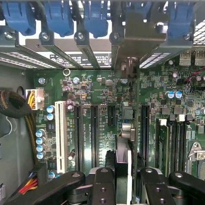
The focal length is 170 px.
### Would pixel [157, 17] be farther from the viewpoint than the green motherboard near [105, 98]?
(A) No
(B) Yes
(A)

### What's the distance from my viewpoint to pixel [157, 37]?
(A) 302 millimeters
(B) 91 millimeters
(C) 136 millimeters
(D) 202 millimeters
(B)

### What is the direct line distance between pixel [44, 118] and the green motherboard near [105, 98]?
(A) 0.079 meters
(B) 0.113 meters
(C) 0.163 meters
(A)

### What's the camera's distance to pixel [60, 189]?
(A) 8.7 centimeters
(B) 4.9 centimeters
(A)

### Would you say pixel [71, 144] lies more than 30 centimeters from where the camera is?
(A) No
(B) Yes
(A)

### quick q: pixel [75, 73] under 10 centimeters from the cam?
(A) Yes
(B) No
(B)

